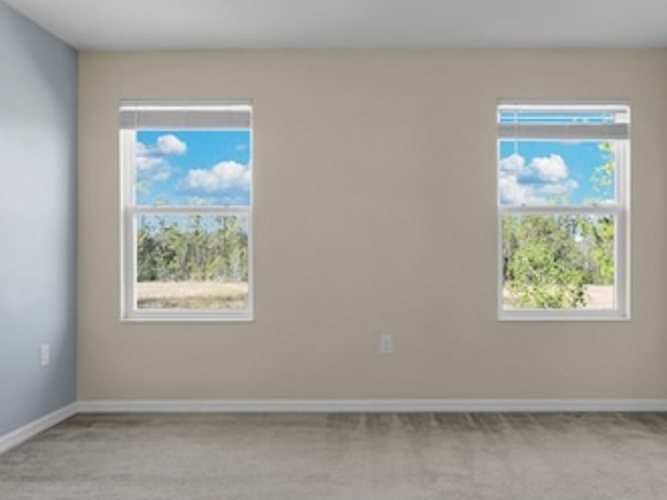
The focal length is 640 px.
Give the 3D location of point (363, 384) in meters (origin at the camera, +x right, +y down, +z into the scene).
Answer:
(0.22, 0.92, 4.38)

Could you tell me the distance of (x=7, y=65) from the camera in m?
3.74

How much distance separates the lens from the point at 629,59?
13.9 ft

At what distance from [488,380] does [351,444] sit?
1.20 metres

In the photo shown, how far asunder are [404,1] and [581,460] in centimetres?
263

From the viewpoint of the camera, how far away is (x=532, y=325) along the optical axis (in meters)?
4.30

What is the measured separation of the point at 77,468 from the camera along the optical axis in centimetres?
334

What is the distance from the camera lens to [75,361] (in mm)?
4527

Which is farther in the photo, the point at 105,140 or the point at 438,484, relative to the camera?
the point at 105,140

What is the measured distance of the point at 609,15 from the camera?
3.61 metres

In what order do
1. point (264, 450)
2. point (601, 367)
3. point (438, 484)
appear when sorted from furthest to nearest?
point (601, 367)
point (264, 450)
point (438, 484)

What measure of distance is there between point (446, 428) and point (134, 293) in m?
2.34

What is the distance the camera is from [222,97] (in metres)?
4.47

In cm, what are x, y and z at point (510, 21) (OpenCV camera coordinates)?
(106, -136, 374)

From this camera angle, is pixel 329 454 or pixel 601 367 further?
pixel 601 367

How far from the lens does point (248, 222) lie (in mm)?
4479

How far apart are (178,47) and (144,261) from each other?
58.4 inches

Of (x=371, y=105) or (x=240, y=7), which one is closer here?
(x=240, y=7)

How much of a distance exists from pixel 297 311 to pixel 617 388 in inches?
89.2

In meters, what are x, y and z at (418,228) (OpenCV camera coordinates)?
(0.59, -0.14, 4.35)

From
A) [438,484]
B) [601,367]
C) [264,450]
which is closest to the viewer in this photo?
[438,484]

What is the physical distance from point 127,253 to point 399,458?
7.95ft

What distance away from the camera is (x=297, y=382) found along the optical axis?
4.41 metres
